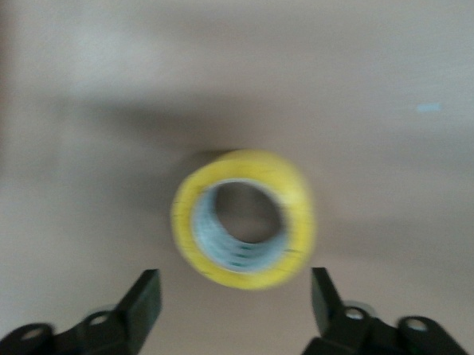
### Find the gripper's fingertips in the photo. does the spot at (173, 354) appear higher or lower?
In the photo, the spot at (173, 354) appears lower than the gripper's fingertips.

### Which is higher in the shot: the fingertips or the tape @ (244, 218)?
The tape @ (244, 218) is higher in the shot.

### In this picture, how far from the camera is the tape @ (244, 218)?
28.8 centimeters from the camera.

